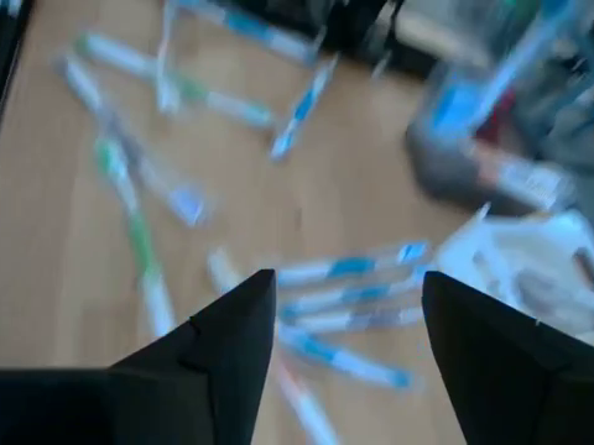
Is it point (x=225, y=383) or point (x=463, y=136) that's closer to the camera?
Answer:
Pretty sure it's point (x=225, y=383).
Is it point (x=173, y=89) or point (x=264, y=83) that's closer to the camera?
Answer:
Pretty sure it's point (x=173, y=89).
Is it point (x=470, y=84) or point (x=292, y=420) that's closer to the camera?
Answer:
Pretty sure it's point (x=292, y=420).
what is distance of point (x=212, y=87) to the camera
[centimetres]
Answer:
That's 41.7 cm.
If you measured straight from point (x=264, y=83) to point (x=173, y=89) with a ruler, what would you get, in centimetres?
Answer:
Roughly 10.9 cm.
